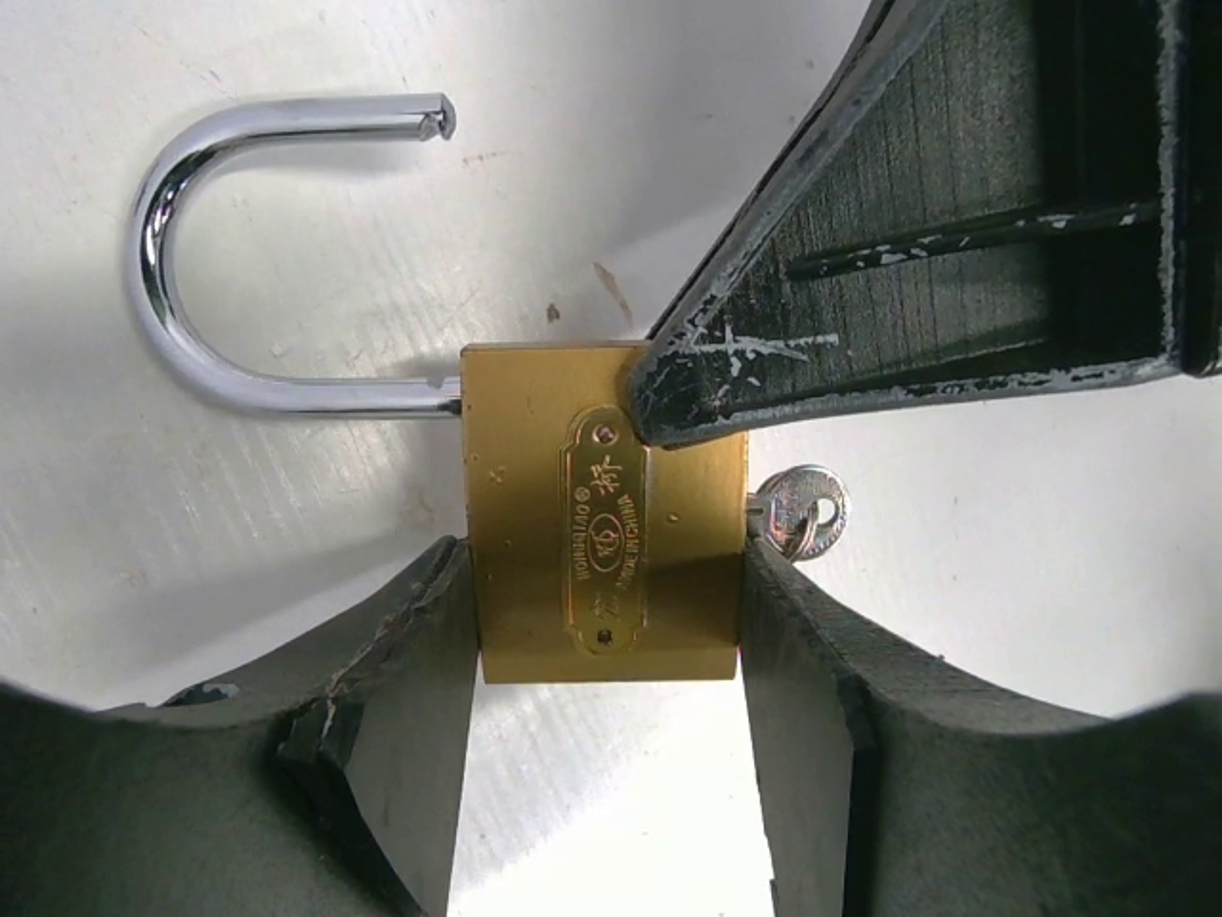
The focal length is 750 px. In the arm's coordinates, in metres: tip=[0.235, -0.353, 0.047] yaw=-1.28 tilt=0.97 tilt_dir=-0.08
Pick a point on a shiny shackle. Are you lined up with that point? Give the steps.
Shiny shackle: pixel (239, 128)
Spot straight below the gripper: (612, 556)
Error right in the image ~ -0.067 m
Error up in the image ~ 0.083 m
Image right, in the arm's axes = (cos(yaw), sin(yaw)) = (cos(-1.28), sin(-1.28)) = (0.287, -0.958)
Image up, in the arm's axes = (-sin(yaw), cos(yaw)) = (0.958, 0.287)
Move = error right * image right + error up * image up = -0.067 * (0.287, -0.958) + 0.083 * (0.958, 0.287) = (0.060, 0.088) m
Goal = tip + move = (0.235, -0.353) + (0.060, 0.088) = (0.295, -0.265) m
Length of the move = sqrt(0.060**2 + 0.088**2) = 0.107 m
Lined up (within 0.02 m)? 0.107 >= 0.02, so no
